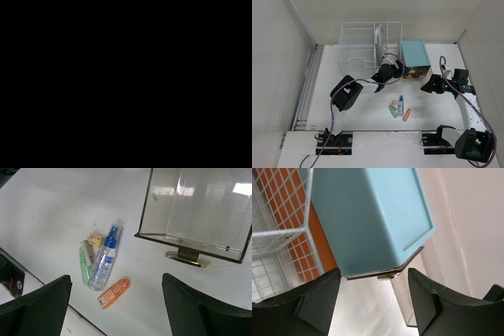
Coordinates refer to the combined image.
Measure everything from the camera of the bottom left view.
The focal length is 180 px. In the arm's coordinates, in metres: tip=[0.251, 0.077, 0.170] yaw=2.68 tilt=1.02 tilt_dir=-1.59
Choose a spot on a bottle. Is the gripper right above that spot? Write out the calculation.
Bottle: at (104, 261)
Where the gripper would land: (175, 266)
Gap right in the picture ≈ -0.126 m
Gap up in the picture ≈ 0.009 m
Picture right, in the arm's axes = (cos(yaw), sin(yaw)) = (cos(2.68), sin(2.68)) = (-0.895, 0.445)
Picture up, in the arm's axes = (-sin(yaw), cos(yaw)) = (-0.445, -0.895)
Move = gap right × picture right + gap up × picture up = -0.126 × (-0.895, 0.445) + 0.009 × (-0.445, -0.895) = (0.109, -0.064) m
Target = tip + move = (0.251, 0.077) + (0.109, -0.064) = (0.360, 0.013) m
Distance to move = √(0.109² + (-0.064)²) = 0.126 m
Lined up (within 0.02 m)? 0.126 ≥ 0.02, so no
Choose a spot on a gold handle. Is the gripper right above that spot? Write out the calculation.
Gold handle: at (188, 258)
Where the gripper would land: (175, 266)
Gap right in the picture ≈ 0.049 m
Gap up in the picture ≈ 0.016 m
Picture right, in the arm's axes = (cos(yaw), sin(yaw)) = (cos(2.68), sin(2.68)) = (-0.895, 0.445)
Picture up, in the arm's axes = (-sin(yaw), cos(yaw)) = (-0.445, -0.895)
Move = gap right × picture right + gap up × picture up = 0.049 × (-0.895, 0.445) + 0.016 × (-0.445, -0.895) = (-0.051, 0.007) m
Target = tip + move = (0.251, 0.077) + (-0.051, 0.007) = (0.200, 0.084) m
Distance to move = √((-0.051)² + 0.007²) = 0.051 m
Lined up (within 0.02 m)? 0.051 ≥ 0.02, so no
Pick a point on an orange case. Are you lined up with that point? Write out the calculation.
Orange case: at (114, 292)
Where the gripper would land: (175, 266)
Gap right in the picture ≈ -0.115 m
Gap up in the picture ≈ -0.052 m
Picture right, in the arm's axes = (cos(yaw), sin(yaw)) = (cos(2.68), sin(2.68)) = (-0.895, 0.445)
Picture up, in the arm's axes = (-sin(yaw), cos(yaw)) = (-0.445, -0.895)
Move = gap right × picture right + gap up × picture up = -0.115 × (-0.895, 0.445) + (-0.052) × (-0.445, -0.895) = (0.126, -0.005) m
Target = tip + move = (0.251, 0.077) + (0.126, -0.005) = (0.377, 0.072) m
Distance to move = √(0.126² + (-0.005)²) = 0.126 m
Lined up (within 0.02 m)? 0.126 ≥ 0.02, so no
